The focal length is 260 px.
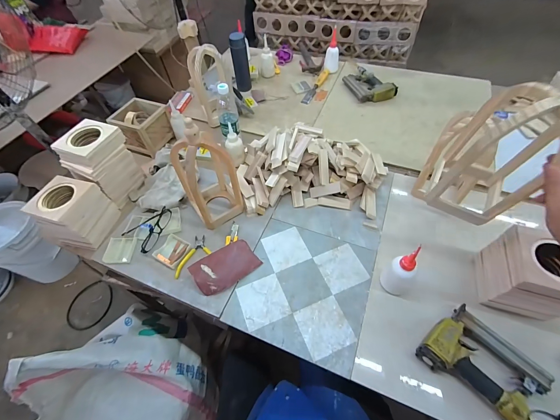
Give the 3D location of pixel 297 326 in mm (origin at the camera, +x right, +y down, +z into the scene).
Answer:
(39, 259, 595)

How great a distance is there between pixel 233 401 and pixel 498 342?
0.589 metres

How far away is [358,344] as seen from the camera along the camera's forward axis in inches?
22.58

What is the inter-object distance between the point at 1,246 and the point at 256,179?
3.910 ft

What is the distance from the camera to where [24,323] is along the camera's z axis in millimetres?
1274

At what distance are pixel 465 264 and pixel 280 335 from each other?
49.3 centimetres

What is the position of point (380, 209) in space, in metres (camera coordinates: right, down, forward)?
(0.290, -0.001, 0.770)

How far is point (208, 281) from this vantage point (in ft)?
2.048

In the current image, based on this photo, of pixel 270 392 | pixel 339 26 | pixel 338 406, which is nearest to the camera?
pixel 338 406

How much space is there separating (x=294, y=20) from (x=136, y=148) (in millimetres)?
1598

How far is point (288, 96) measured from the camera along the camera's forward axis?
109.9cm

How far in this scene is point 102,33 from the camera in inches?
59.50

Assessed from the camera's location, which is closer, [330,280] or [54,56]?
[330,280]

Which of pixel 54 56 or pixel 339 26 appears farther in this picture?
pixel 339 26

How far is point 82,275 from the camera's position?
4.571ft

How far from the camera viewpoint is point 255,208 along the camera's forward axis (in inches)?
30.22

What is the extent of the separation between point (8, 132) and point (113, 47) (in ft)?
2.416

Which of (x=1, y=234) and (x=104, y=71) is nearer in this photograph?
(x=1, y=234)

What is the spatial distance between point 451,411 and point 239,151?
802 millimetres

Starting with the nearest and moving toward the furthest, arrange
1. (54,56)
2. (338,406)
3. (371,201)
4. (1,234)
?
(338,406) → (371,201) → (1,234) → (54,56)

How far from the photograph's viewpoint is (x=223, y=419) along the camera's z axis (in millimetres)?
628

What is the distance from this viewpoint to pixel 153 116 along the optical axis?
0.860 meters

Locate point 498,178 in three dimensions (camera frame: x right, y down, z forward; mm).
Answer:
(450, -65, 550)
